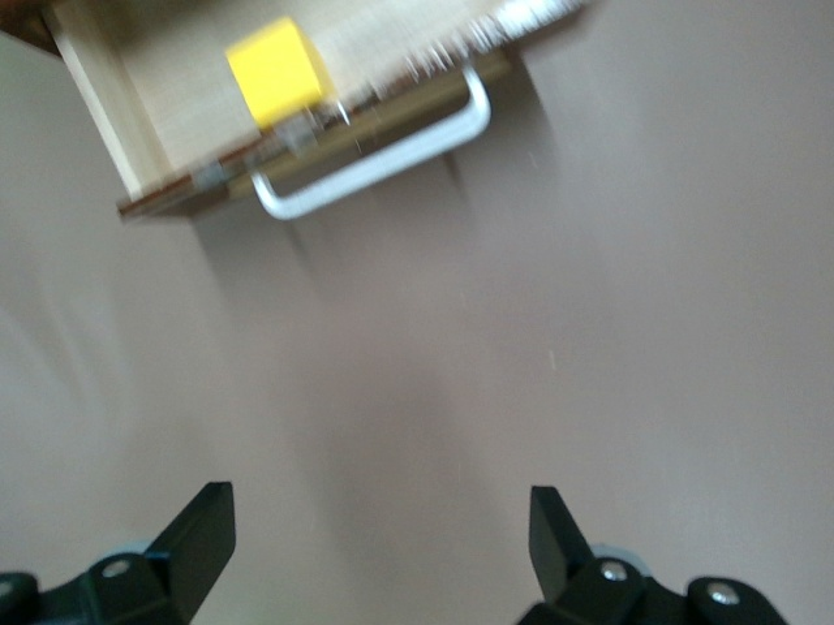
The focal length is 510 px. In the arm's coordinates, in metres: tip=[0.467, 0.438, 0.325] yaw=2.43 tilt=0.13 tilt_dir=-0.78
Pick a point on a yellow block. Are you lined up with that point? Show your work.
Yellow block: at (282, 77)
Spot straight below the gripper: (451, 338)
Gap right in the image ≈ -0.094 m
Gap up in the image ≈ 0.192 m
Image right, in the arm's axes = (cos(yaw), sin(yaw)) = (cos(2.43), sin(2.43)) = (-0.757, 0.653)
Image up, in the arm's axes = (-sin(yaw), cos(yaw)) = (-0.653, -0.757)
Move = gap right * image right + gap up * image up = -0.094 * (-0.757, 0.653) + 0.192 * (-0.653, -0.757) = (-0.054, -0.207) m
Goal = tip + move = (0.467, 0.438) + (-0.054, -0.207) = (0.413, 0.231) m
Distance to move = sqrt((-0.054)^2 + (-0.207)^2) = 0.214 m
Lined up (within 0.02 m)? 0.214 >= 0.02, so no
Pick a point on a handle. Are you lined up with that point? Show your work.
Handle: at (464, 124)
Spot straight below the gripper: (451, 338)
Gap right in the image ≈ 0.020 m
Gap up in the image ≈ 0.160 m
Image right, in the arm's axes = (cos(yaw), sin(yaw)) = (cos(2.43), sin(2.43)) = (-0.757, 0.653)
Image up, in the arm's axes = (-sin(yaw), cos(yaw)) = (-0.653, -0.757)
Move = gap right * image right + gap up * image up = 0.020 * (-0.757, 0.653) + 0.160 * (-0.653, -0.757) = (-0.120, -0.108) m
Goal = tip + move = (0.467, 0.438) + (-0.120, -0.108) = (0.347, 0.330) m
Distance to move = sqrt((-0.120)^2 + (-0.108)^2) = 0.161 m
Lined up (within 0.02 m)? 0.161 >= 0.02, so no
